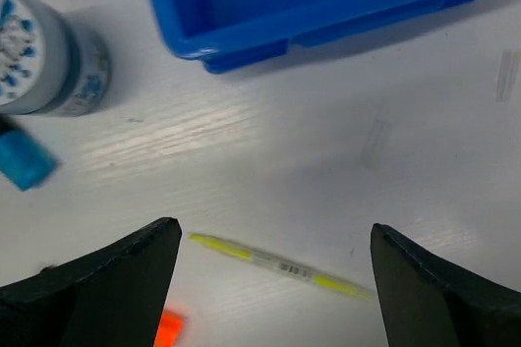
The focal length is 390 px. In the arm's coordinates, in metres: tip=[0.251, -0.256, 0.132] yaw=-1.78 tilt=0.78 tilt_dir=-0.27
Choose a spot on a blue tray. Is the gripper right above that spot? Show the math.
Blue tray: at (232, 6)
Going straight down, the gripper lands at: (269, 192)
Gap right in the image ≈ -0.025 m
Gap up in the image ≈ 0.122 m
Image right, in the arm's axes = (cos(yaw), sin(yaw)) = (cos(-1.78), sin(-1.78)) = (-0.208, -0.978)
Image up, in the arm's axes = (-sin(yaw), cos(yaw)) = (0.978, -0.208)
Move = gap right · image right + gap up · image up = -0.025 · (-0.208, -0.978) + 0.122 · (0.978, -0.208) = (0.125, -0.001) m
Target = tip + move = (0.251, -0.256) + (0.125, -0.001) = (0.376, -0.257) m
Length of the move = √(0.125² + (-0.001)²) = 0.125 m
Lined up (within 0.02 m)? 0.125 ≥ 0.02, so no
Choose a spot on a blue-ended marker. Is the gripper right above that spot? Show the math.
Blue-ended marker: at (3, 144)
Going straight down, the gripper lands at: (269, 192)
Gap right in the image ≈ -0.173 m
Gap up in the image ≈ 0.032 m
Image right, in the arm's axes = (cos(yaw), sin(yaw)) = (cos(-1.78), sin(-1.78)) = (-0.208, -0.978)
Image up, in the arm's axes = (-sin(yaw), cos(yaw)) = (0.978, -0.208)
Move = gap right · image right + gap up · image up = -0.173 · (-0.208, -0.978) + 0.032 · (0.978, -0.208) = (0.067, 0.163) m
Target = tip + move = (0.251, -0.256) + (0.067, 0.163) = (0.318, -0.093) m
Length of the move = √(0.067² + 0.163²) = 0.176 m
Lined up (within 0.02 m)? 0.176 ≥ 0.02, so no
